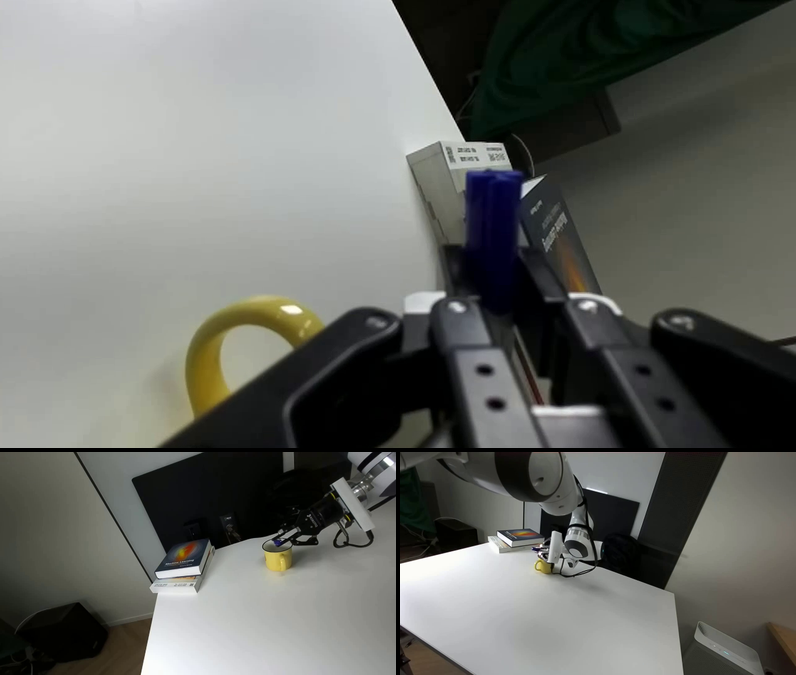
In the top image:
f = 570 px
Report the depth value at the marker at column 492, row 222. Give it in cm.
14.8 centimetres.
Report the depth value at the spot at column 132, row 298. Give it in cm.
21.5 centimetres.
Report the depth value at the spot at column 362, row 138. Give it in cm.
43.1 centimetres.
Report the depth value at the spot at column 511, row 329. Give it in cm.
16.4 centimetres.
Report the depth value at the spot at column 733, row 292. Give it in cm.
201.4 centimetres.
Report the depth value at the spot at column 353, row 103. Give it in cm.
43.7 centimetres.
